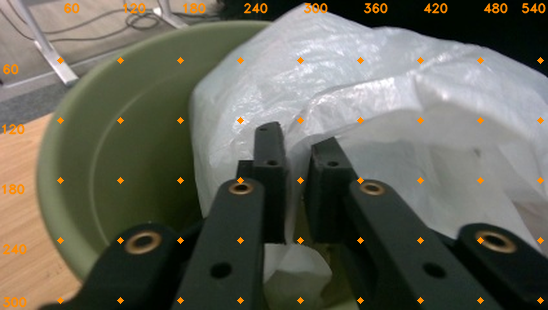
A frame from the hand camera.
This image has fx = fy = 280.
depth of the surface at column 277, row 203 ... 3 inches.
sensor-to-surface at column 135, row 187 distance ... 8 inches.
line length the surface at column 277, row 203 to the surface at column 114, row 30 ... 84 inches.
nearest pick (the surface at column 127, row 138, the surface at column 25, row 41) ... The surface at column 127, row 138.
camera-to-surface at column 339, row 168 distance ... 3 inches.
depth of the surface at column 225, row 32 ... 9 inches.
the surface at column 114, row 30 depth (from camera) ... 70 inches.
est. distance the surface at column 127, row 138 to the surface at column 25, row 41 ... 79 inches.
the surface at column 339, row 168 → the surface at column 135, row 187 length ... 7 inches.
